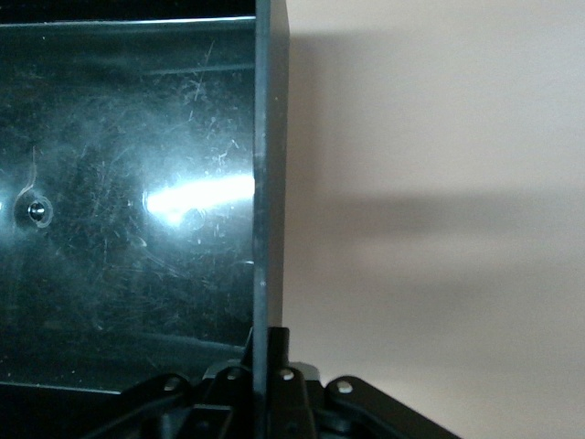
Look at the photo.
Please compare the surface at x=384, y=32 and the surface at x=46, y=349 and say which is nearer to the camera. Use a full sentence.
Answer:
Looking at the surface at x=384, y=32 and the surface at x=46, y=349, the camera sits closer to the surface at x=46, y=349.
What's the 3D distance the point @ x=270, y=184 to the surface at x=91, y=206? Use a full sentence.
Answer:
A straight line from the point @ x=270, y=184 to the surface at x=91, y=206 would be 13.3 centimetres long.
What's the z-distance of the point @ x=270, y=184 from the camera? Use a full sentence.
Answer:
The z-distance from the camera to the point @ x=270, y=184 is 10.8 centimetres.
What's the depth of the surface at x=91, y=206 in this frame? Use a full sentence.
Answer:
The z-distance from the camera to the surface at x=91, y=206 is 19.2 centimetres.
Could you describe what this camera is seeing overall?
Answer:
A dark, glossy tray-like object with a raised edge fills the left side, with a bright reflection and a small round metal fastener on its inner surface. Black gripper fingers reach in from the bottom, meeting near the object's edge. The right side is a plain, pale beige surface with soft shadows across it.
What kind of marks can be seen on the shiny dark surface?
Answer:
Fine scratches and scuffs
